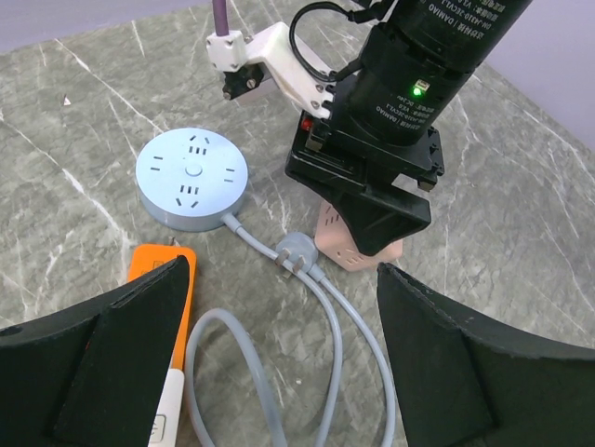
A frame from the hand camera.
Gripper fingertips — closer to the round blue power strip at [191, 169] or the orange block at [150, 256]? Answer in a sentence.

Between the round blue power strip at [191, 169] and the orange block at [150, 256], the closer to the fingers is the orange block.

